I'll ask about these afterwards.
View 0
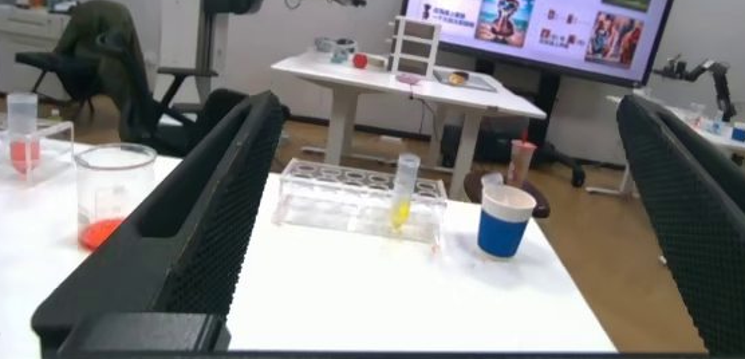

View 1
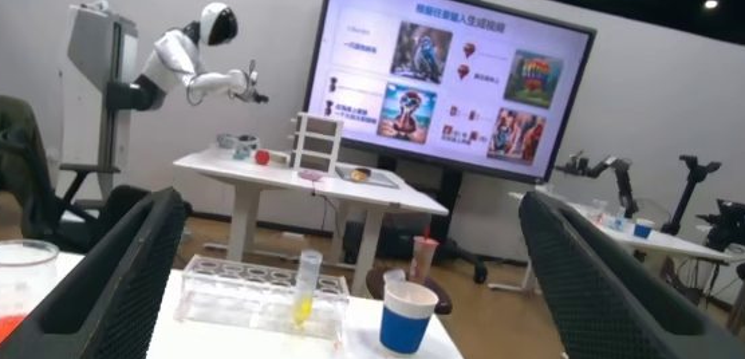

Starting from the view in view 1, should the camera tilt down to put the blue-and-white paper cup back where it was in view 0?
yes
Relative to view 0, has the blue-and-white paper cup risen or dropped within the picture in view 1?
dropped
